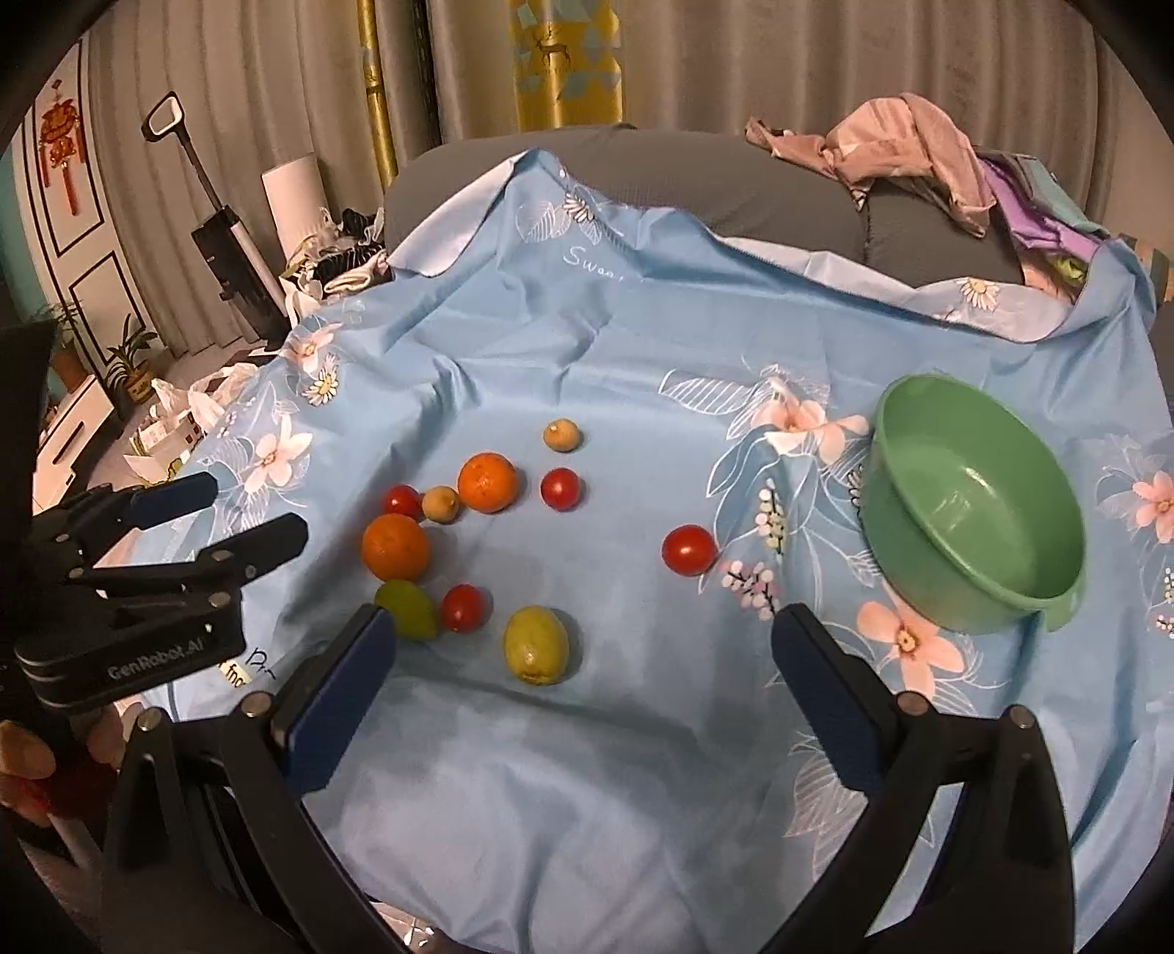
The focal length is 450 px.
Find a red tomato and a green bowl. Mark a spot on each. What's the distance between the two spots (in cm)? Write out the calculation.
Red tomato: at (687, 551), depth: about 26.1 cm
Green bowl: at (972, 521), depth: about 26.6 cm
Offset in the image plane: about 25.3 cm
Depth offset = 26.6 - 26.1 = 0.5 cm
Straight-line distance = sqrt(offset in the image plane^2 + depth offset^2) = sqrt(25.3^2 + 0.5^2) = 25.3 cm
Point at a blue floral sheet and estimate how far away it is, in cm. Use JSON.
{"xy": [658, 800], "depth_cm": 16.5}
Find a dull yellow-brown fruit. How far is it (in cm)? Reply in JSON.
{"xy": [560, 435], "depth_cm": 34.1}
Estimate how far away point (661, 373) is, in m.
0.363
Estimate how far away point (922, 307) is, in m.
0.429
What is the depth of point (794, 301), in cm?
51.4
